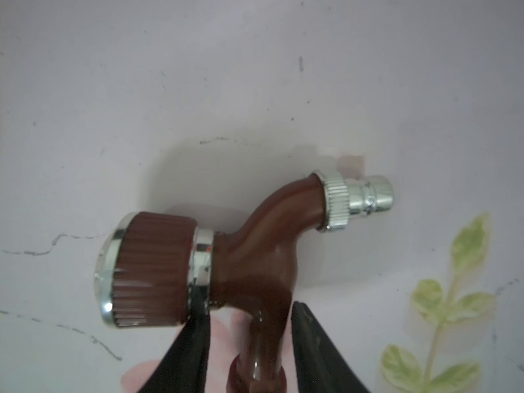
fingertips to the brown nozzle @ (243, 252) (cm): 3
